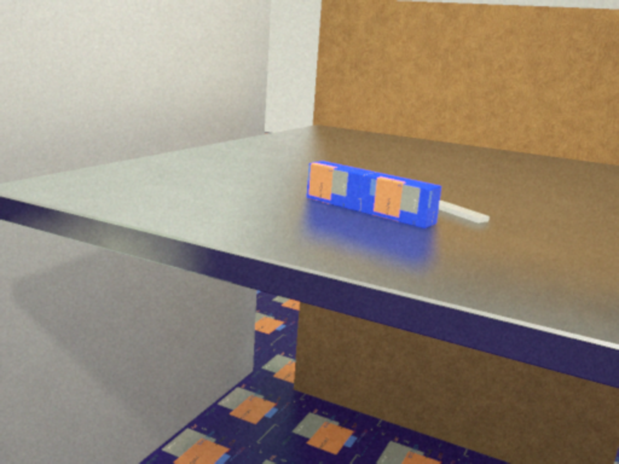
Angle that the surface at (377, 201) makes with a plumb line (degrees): 0
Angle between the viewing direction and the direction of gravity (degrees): 73
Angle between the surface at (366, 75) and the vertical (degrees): 0
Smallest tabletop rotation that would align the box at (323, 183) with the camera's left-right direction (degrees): 38
